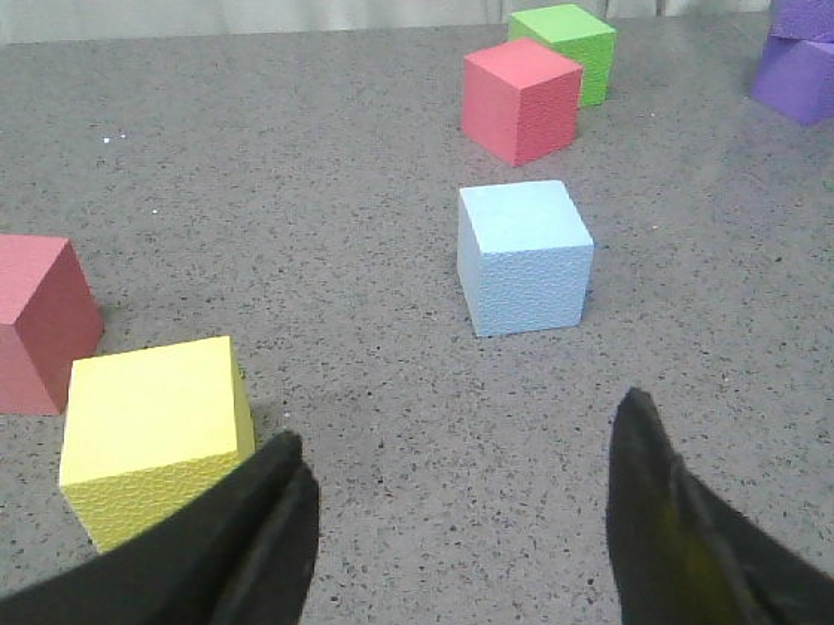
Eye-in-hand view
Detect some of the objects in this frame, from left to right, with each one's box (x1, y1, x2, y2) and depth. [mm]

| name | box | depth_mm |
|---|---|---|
| red cube | [0, 235, 103, 414] | 336 |
| yellow cube | [60, 336, 255, 551] | 272 |
| light blue cube | [457, 180, 594, 336] | 366 |
| red cube | [462, 39, 582, 167] | 492 |
| green cube | [508, 4, 617, 106] | 561 |

